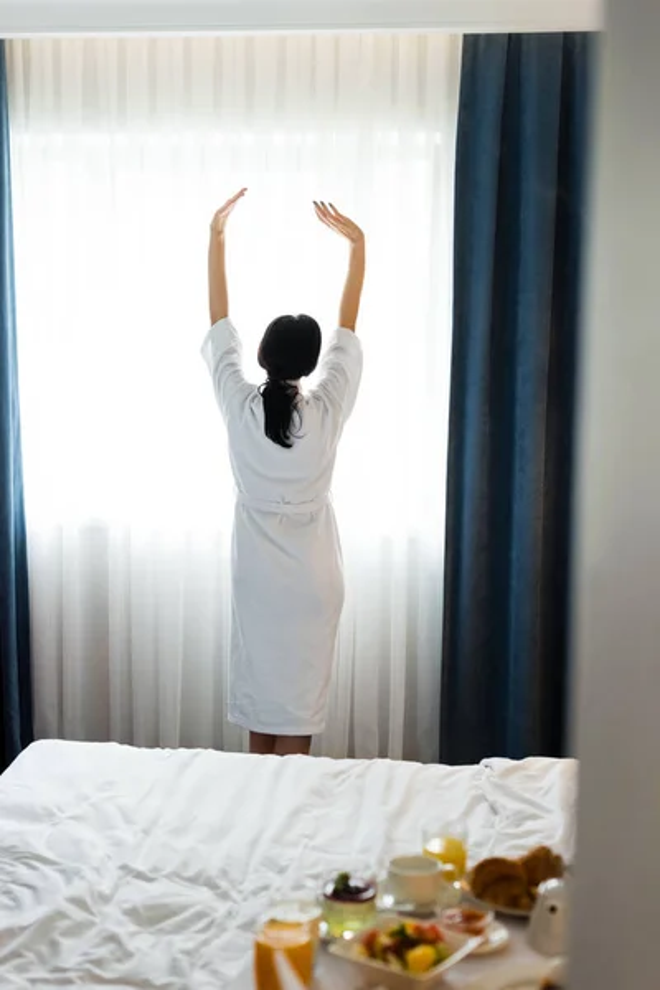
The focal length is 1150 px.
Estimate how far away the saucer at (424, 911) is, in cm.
177.6
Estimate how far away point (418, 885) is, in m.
1.773
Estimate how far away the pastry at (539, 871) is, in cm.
182.6
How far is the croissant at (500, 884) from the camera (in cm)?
180.7
